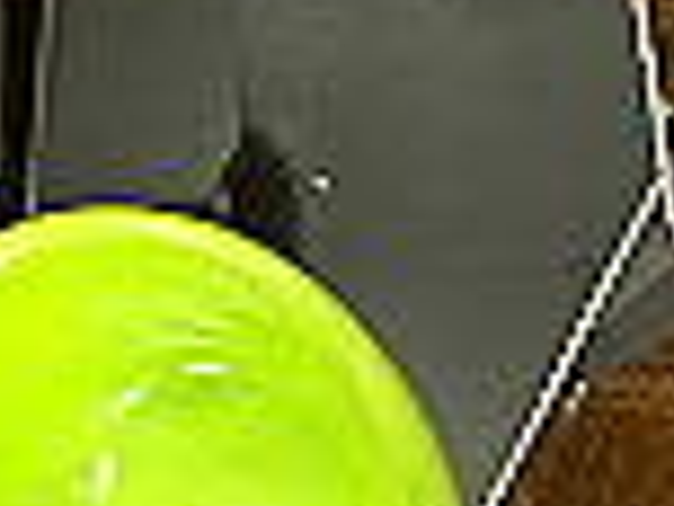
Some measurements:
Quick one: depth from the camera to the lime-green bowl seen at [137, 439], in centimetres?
It's about 15.6 cm away.

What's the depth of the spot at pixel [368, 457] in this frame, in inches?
Looks like 5.7 in.

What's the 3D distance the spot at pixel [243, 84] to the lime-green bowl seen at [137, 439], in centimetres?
Roughly 35.7 cm.

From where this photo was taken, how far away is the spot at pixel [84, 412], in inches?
About 6.0 in from the camera.

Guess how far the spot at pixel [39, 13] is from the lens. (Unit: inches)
I'd say 23.1 in.

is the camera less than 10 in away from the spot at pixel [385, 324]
no

